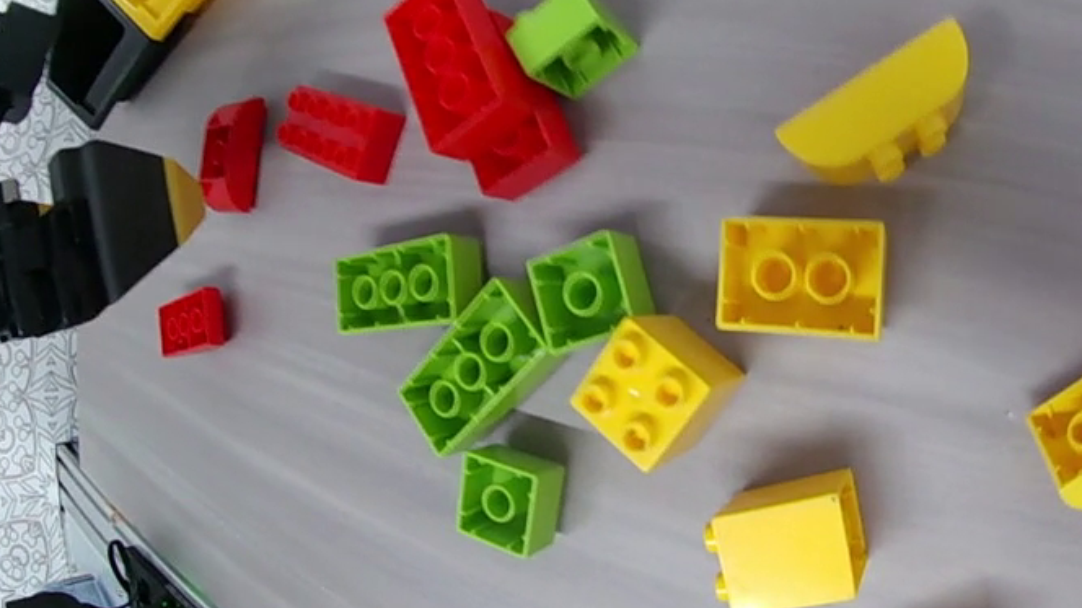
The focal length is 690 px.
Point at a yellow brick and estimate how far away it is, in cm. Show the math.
Position in the image: (800, 277)
Edge pixels: (798, 333), (806, 219)
Size in pixels = sqrt((806 - 798)**2 + (333 - 219)**2) = 114 px
True size ~ 3.2 cm
Depth = focal length * true size / size in pixels = 690 * 3.2 / 114 = 19.4 cm
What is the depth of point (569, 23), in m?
0.204
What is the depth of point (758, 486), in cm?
21.2
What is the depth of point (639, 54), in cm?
22.7
